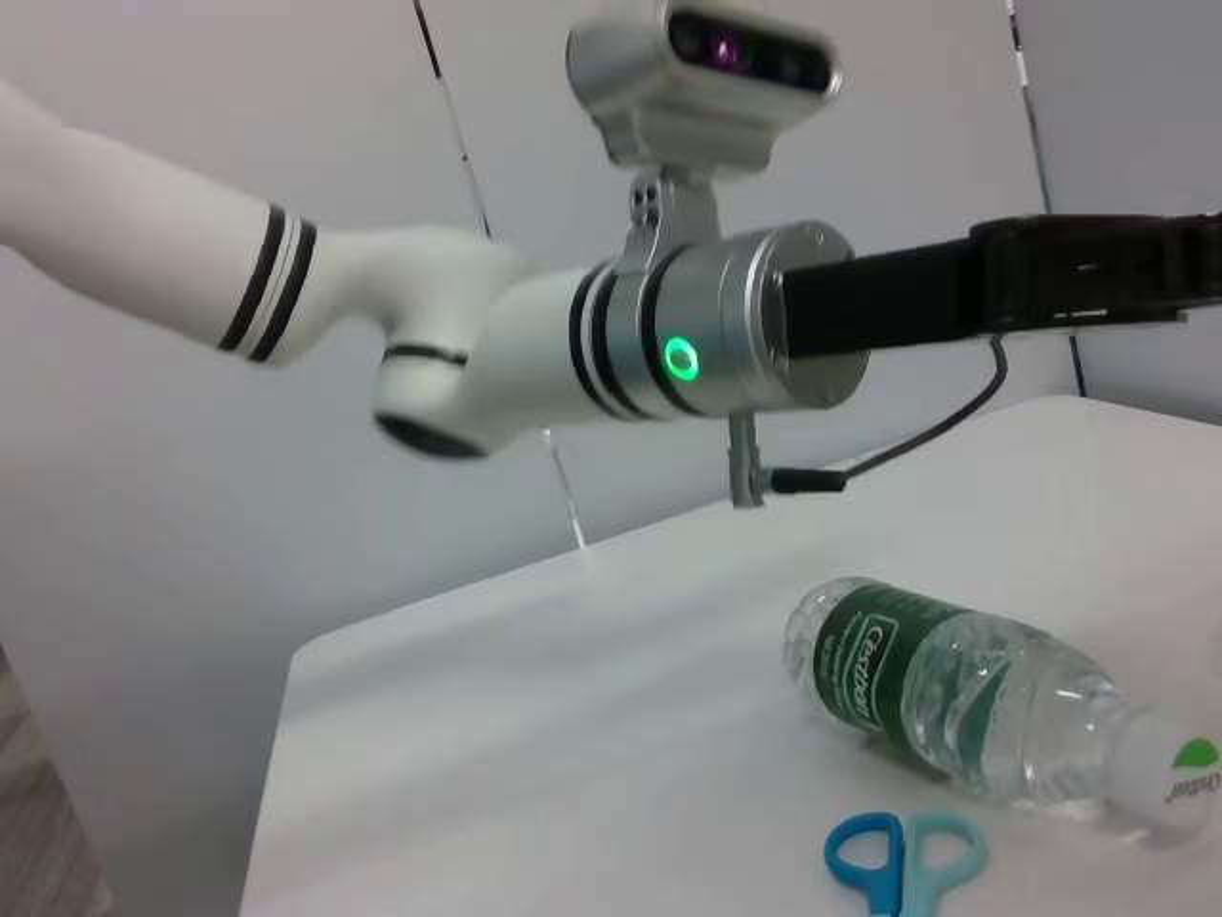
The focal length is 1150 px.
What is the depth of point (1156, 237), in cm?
29.9
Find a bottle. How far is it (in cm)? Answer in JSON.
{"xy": [993, 698], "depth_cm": 39.2}
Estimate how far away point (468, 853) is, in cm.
47.5
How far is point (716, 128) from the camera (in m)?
0.384
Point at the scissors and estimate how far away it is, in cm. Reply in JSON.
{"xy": [898, 862], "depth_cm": 38.5}
